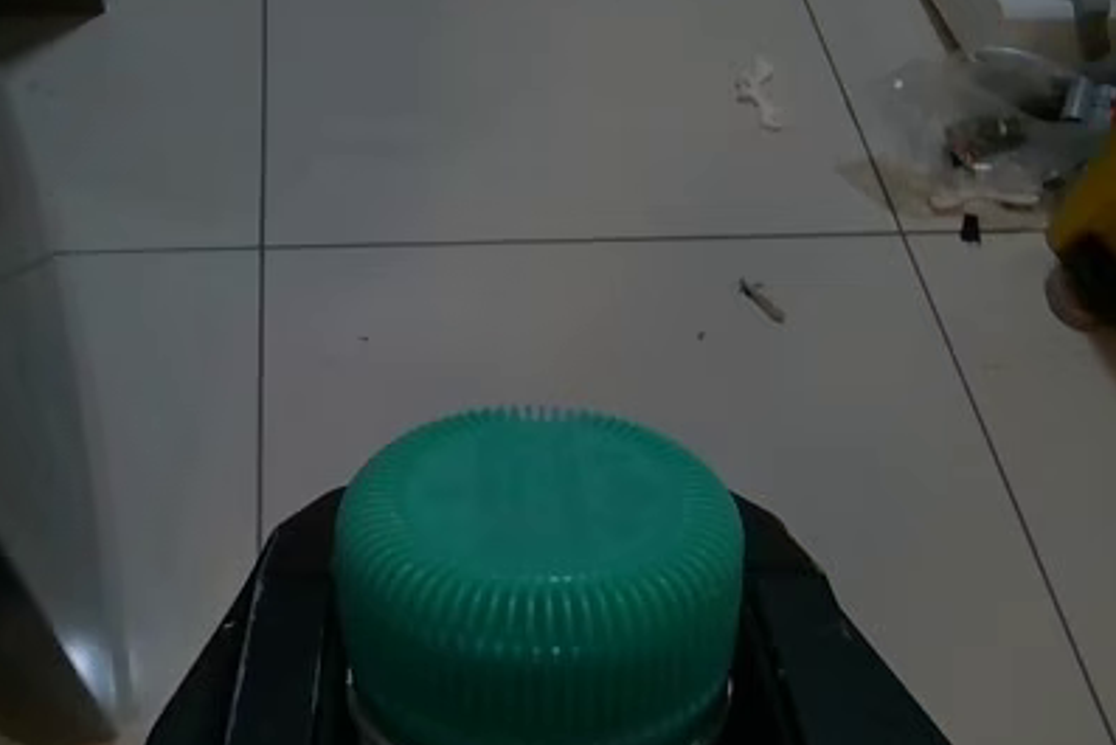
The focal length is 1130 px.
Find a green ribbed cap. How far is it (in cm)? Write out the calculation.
Pixel: (541, 563)
Opposite edges: (338, 600), (737, 600)
Apparent size = 737 − 338 = 399 px
Real size ≈ 2.5 cm
Distance from the camera = focal length × real size ÷ apparent size = 1130 × 2.5 ÷ 399 = 7.1 cm
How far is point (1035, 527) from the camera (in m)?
0.780
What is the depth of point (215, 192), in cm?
89.4
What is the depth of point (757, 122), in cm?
95.5
